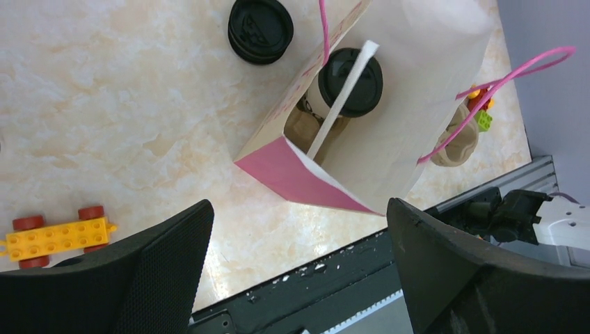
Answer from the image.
gripper has to go left to reach the paper bag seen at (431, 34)?
1: Yes 2: No
Answer: 2
Work out how far the paper bag is from the camera's viewpoint.
1: 26 in 2: 12 in 3: 18 in
Answer: 2
